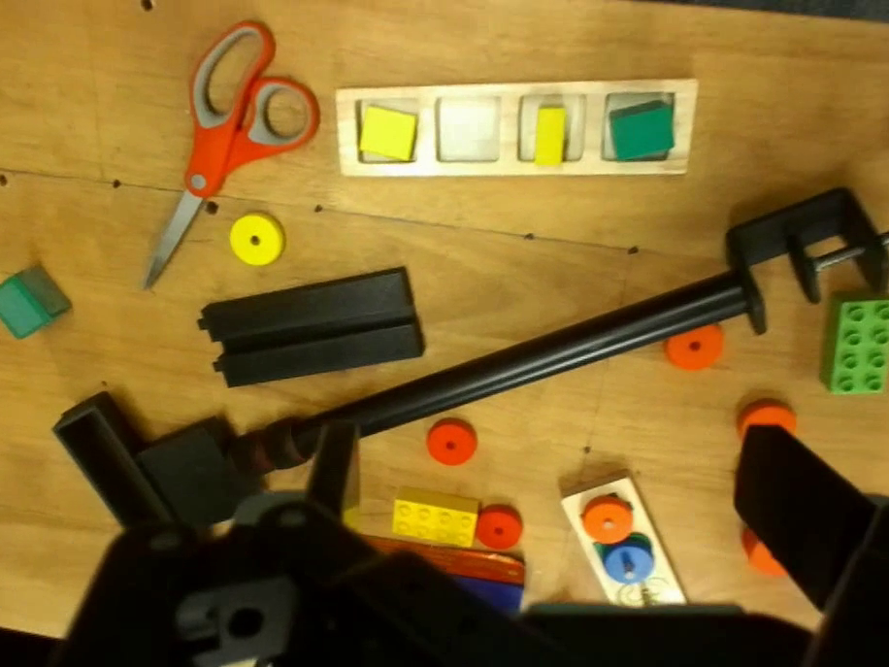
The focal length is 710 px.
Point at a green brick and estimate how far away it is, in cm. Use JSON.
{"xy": [863, 346], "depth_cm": 44.0}
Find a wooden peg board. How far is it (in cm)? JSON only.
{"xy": [661, 567], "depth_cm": 54.9}
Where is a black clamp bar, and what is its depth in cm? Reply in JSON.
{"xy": [533, 365], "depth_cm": 47.2}
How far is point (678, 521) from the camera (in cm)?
54.0
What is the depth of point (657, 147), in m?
0.410
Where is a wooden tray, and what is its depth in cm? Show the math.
Pixel: (427, 131)
Opposite edges: (337, 130), (694, 126)
Size in the image = √((694 - 337)² + (130 - 126)²) = 357 px
Actual size ≈ 21.7 cm
Distance = focal length · actual size / size in the image = 710 · 21.7 / 357 = 43.2 cm
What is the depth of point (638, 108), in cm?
41.4
